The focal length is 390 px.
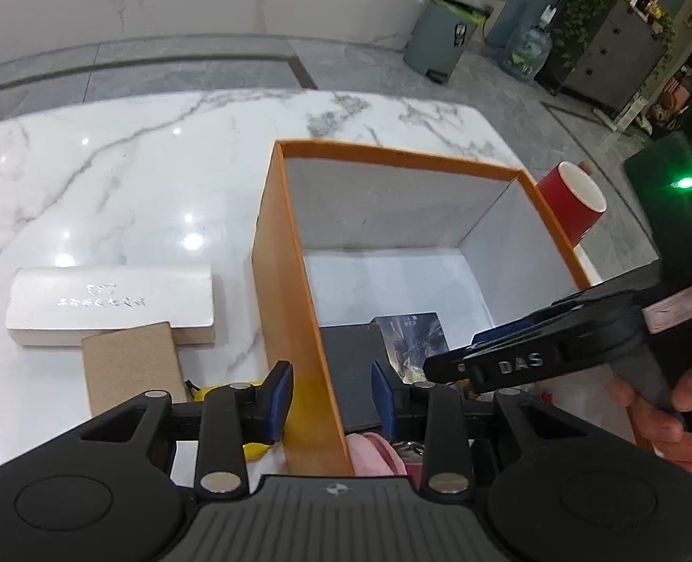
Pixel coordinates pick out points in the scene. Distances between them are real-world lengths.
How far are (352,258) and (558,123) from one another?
2.156 meters

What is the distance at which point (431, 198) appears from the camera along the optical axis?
29.3 cm

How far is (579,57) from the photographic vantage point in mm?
1879

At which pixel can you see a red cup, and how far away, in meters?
(574, 205), 0.356 meters

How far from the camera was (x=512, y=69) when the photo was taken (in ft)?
6.550

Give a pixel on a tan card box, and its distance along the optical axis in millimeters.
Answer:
(132, 366), 184 millimeters

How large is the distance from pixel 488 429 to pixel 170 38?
161.2 cm

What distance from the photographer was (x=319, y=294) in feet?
0.976

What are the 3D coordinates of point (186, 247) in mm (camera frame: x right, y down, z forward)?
(-124, -26, 284)

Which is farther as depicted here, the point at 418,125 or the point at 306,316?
the point at 418,125

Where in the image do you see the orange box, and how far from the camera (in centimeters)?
(283, 294), 20.3 centimeters

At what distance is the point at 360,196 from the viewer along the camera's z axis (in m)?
0.273

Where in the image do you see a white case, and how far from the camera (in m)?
(111, 304), 0.213 m

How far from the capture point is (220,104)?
1.280 ft

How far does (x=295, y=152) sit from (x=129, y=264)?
15.4cm

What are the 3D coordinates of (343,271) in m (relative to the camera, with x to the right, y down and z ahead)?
(-0.002, -0.007, 0.314)

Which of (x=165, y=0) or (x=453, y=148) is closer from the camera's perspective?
(x=453, y=148)

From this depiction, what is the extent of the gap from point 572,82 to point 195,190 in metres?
2.778

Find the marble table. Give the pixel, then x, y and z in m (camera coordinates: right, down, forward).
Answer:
[117, 190], at (-0.201, -0.080, 0.290)

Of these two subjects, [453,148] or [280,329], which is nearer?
[280,329]

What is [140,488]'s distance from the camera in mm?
52

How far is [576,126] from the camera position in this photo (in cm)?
198.0
